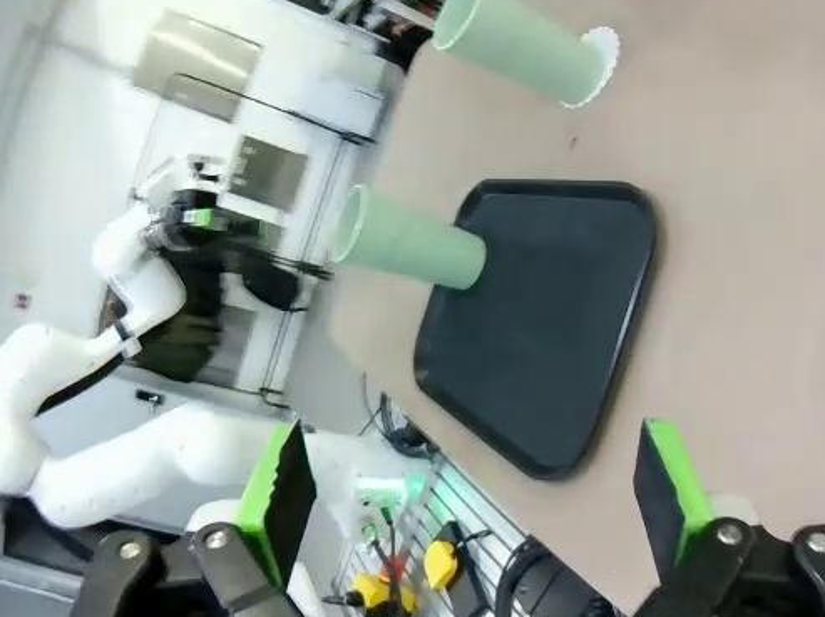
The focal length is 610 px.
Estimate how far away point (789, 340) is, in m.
0.340
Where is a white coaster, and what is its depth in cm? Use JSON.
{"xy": [601, 37], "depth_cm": 60.9}
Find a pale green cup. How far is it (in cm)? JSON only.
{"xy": [385, 238], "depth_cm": 61.5}
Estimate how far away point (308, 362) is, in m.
4.006
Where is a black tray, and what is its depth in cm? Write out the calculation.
Location: (519, 351)
Endpoints: (489, 443), (575, 182)
Span in pixels = √((575 - 489)² + (443 - 182)²) = 275 px
True span ≈ 26.0 cm
Distance = focal length × true span / span in pixels = 610 × 26.0 / 275 = 57.7 cm
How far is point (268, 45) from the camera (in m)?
4.094
